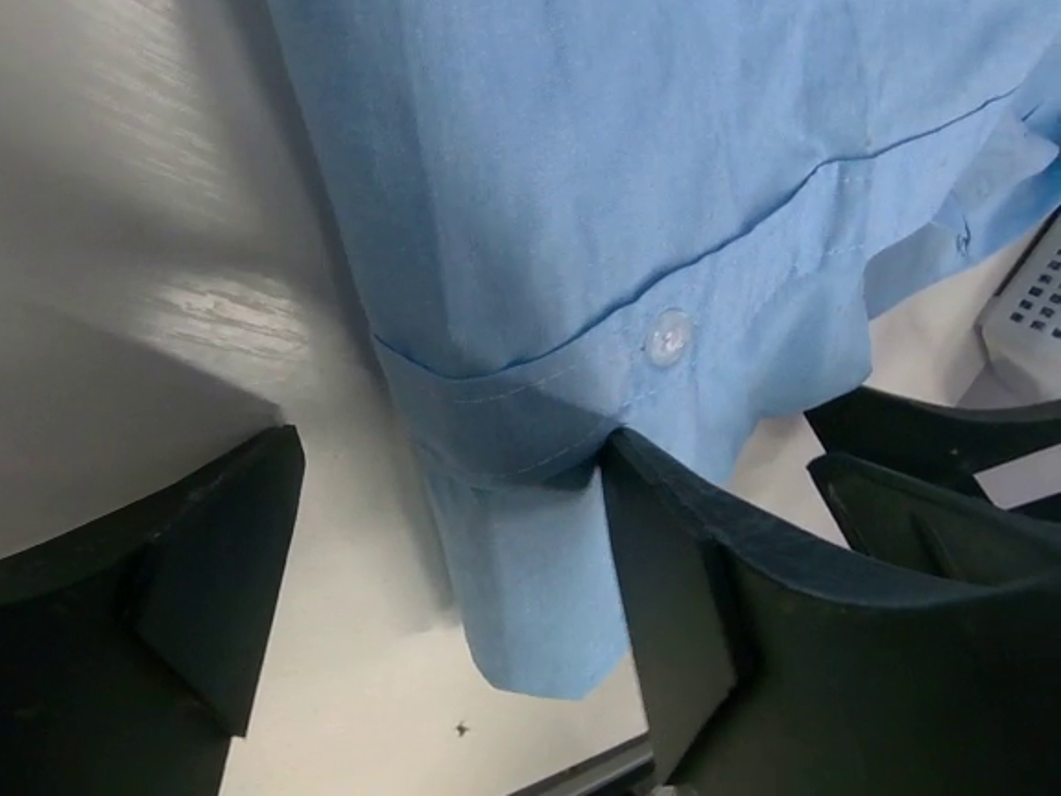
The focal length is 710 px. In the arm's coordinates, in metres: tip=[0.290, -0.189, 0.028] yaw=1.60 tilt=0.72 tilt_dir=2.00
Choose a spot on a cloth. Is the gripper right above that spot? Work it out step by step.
Cloth: at (513, 150)
Spot straight below the gripper: (450, 439)
Offset right in the image ~ 0.013 m
Offset up in the image ~ 0.060 m
Image right, in the arm's axes = (cos(yaw), sin(yaw)) = (cos(1.60), sin(1.60)) = (-0.029, 1.000)
Image up, in the arm's axes = (-sin(yaw), cos(yaw)) = (-1.000, -0.029)
Move = offset right * image right + offset up * image up = 0.013 * (-0.029, 1.000) + 0.060 * (-1.000, -0.029) = (-0.060, 0.011) m
New position = tip + move = (0.290, -0.189) + (-0.060, 0.011) = (0.230, -0.178) m
Distance to move = sqrt((-0.060)**2 + 0.011**2) = 0.061 m
Lined up (within 0.02 m)? 0.061 >= 0.02, so no
